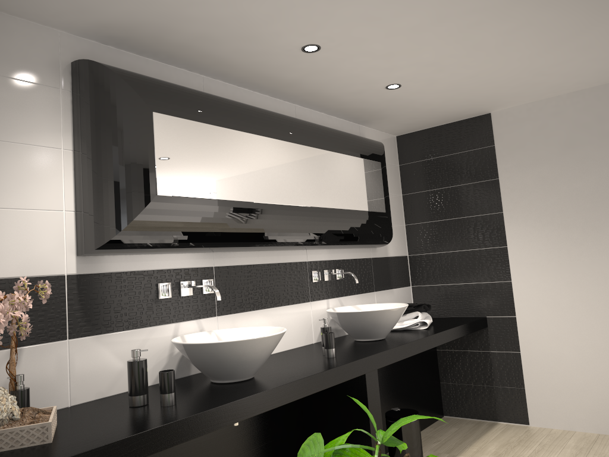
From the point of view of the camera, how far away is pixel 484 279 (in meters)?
4.38

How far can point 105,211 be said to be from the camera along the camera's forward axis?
2.30 metres

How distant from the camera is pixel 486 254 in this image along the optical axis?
437 cm

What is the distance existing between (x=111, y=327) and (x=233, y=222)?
79 cm

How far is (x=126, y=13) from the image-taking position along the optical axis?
2.33 meters

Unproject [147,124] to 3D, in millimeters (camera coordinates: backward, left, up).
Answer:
(-2437, 727, 400)

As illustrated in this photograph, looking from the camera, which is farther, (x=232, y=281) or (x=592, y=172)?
(x=592, y=172)

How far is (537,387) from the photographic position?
4.09 metres

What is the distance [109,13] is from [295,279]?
77.0 inches

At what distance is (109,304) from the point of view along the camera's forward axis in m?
2.44

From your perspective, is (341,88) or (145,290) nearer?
(145,290)

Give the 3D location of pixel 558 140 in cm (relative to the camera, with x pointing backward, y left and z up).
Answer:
(-407, -196, 55)

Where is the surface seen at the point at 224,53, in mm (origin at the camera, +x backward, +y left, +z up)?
(-2827, 429, 846)

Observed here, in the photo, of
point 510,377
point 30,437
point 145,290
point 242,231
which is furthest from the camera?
point 510,377

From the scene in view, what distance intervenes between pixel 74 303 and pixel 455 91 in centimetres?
286

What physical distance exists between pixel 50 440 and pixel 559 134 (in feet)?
12.8

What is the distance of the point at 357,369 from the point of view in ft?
9.18

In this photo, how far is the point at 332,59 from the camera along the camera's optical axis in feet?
9.95

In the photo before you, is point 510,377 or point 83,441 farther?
point 510,377

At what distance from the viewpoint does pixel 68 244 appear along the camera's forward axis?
2.33 meters

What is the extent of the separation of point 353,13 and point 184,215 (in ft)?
4.13

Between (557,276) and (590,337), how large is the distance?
0.49m

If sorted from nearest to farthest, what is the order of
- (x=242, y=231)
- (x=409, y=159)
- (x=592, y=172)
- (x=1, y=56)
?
(x=1, y=56) → (x=242, y=231) → (x=592, y=172) → (x=409, y=159)
